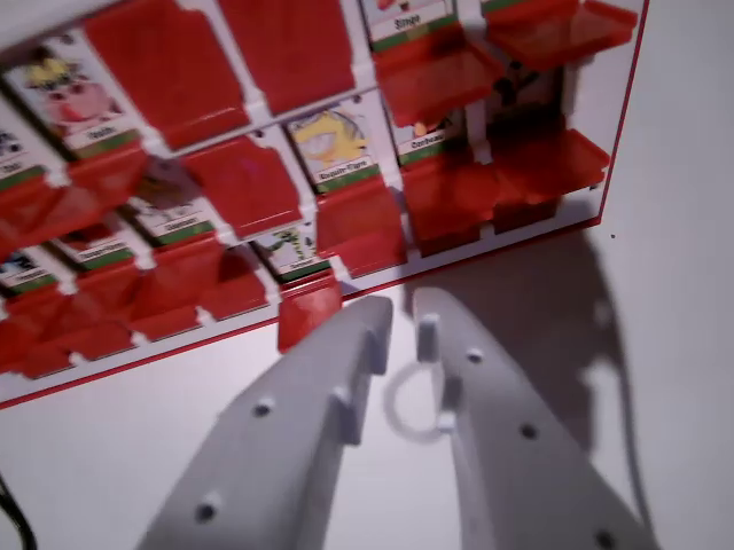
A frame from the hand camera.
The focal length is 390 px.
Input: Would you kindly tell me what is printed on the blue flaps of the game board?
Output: The flaps on the game board are red, not blue, and they look plain.
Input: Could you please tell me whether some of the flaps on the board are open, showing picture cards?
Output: Yes, some are open.
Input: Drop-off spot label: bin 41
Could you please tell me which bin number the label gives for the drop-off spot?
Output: The label gives bin 41 for the drop-off spot.
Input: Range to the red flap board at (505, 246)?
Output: 17.3 cm
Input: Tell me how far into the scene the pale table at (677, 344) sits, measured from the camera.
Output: 18.0 cm
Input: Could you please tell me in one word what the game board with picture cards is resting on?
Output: Table
